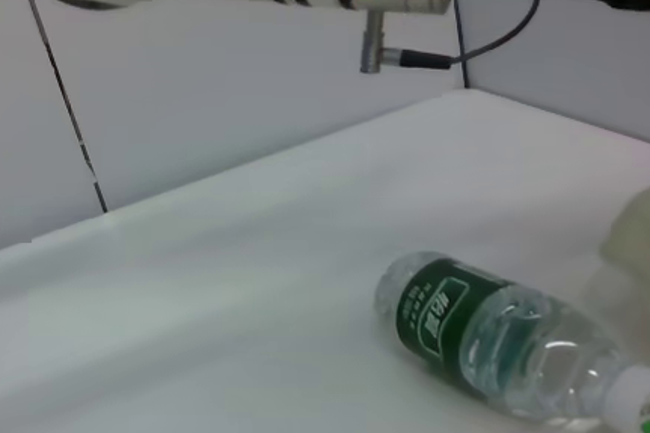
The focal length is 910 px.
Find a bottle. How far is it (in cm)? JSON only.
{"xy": [515, 346], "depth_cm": 44.8}
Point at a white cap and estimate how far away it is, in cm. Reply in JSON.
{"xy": [641, 402], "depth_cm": 40.1}
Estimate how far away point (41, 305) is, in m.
0.75
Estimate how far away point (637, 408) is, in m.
0.40
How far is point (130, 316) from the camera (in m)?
0.69
